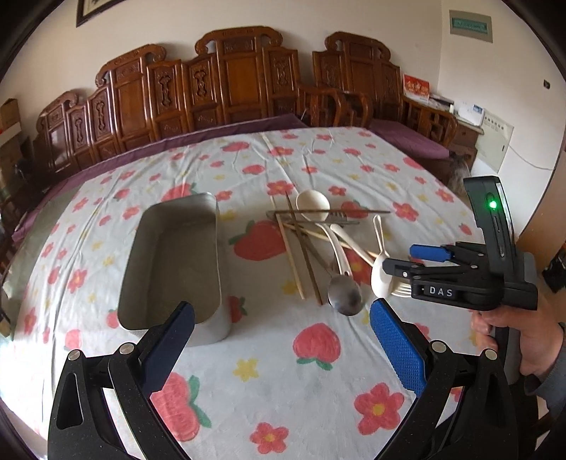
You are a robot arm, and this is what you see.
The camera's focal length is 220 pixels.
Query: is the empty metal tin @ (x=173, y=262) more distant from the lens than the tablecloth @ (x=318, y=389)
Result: Yes
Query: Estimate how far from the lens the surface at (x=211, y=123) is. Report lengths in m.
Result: 1.106
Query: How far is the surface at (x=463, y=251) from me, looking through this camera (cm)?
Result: 18.4
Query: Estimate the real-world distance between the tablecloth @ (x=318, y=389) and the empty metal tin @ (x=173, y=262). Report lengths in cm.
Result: 24.9
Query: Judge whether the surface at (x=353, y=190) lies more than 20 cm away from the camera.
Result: Yes
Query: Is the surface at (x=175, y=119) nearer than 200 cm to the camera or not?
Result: Yes
